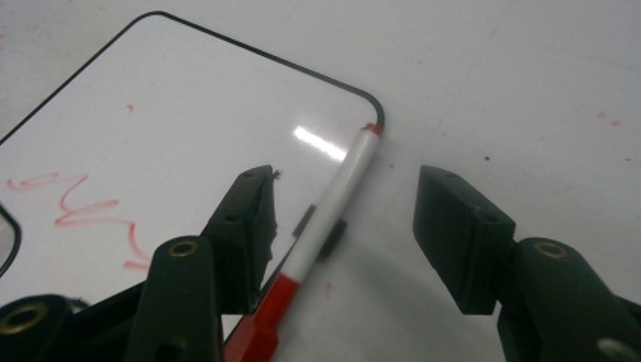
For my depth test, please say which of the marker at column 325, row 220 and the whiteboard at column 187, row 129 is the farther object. the whiteboard
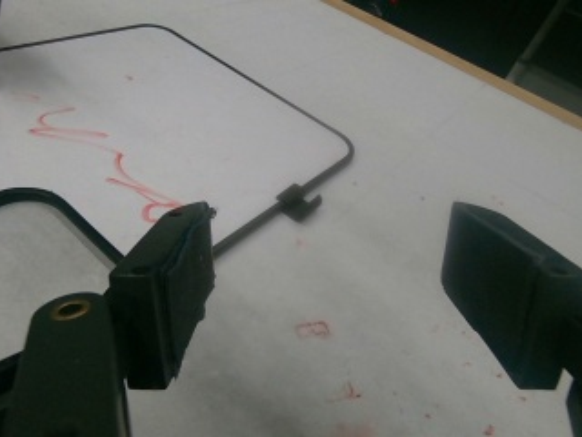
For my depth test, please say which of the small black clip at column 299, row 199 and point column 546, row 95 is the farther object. point column 546, row 95
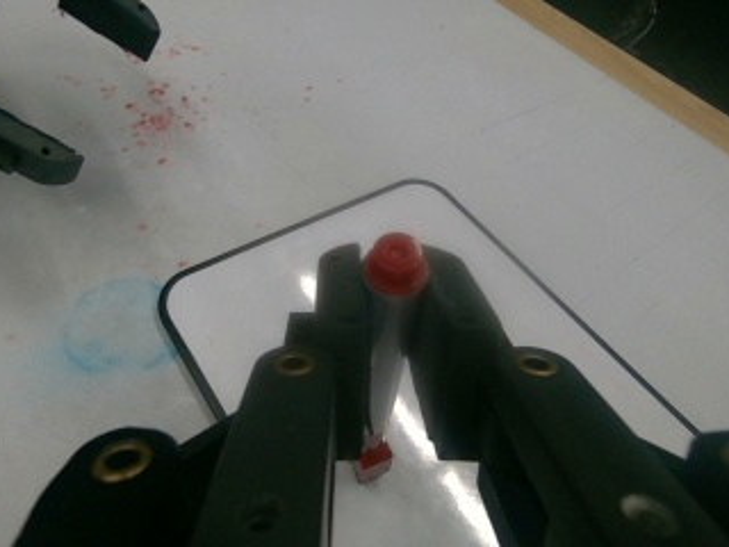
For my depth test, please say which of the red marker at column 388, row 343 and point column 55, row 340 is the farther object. point column 55, row 340
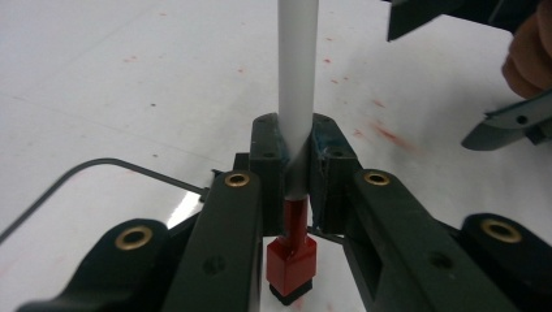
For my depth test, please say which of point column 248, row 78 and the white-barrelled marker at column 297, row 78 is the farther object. point column 248, row 78
